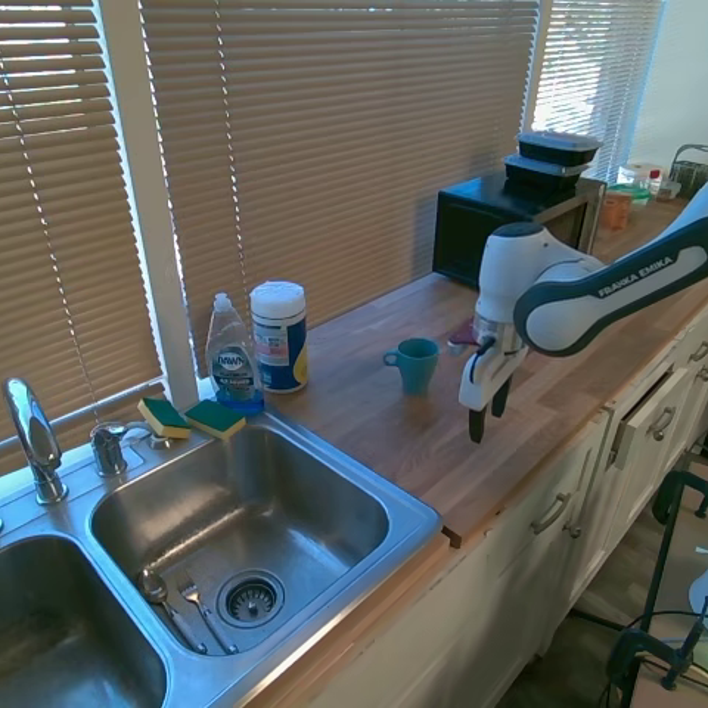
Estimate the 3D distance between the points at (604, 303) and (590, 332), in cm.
3.9
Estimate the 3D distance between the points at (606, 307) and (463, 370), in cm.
22.6
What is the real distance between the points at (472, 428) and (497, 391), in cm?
9.4
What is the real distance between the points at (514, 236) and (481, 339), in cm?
16.4
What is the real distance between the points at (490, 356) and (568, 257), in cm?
17.3
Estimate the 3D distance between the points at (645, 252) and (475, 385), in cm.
28.8
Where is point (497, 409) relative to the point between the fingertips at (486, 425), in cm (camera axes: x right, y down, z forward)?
2.6, -2.5, 2.2
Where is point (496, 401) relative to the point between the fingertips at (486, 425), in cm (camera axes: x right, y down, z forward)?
2.2, -3.8, 1.7
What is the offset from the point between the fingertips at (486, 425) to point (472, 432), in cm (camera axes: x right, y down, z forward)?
-3.2, 0.7, -3.9
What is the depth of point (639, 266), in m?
0.665
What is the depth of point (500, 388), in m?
0.999
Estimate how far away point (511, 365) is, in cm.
93.9
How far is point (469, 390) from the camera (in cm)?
86.5
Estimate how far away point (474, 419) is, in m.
0.939
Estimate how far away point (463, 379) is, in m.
0.866
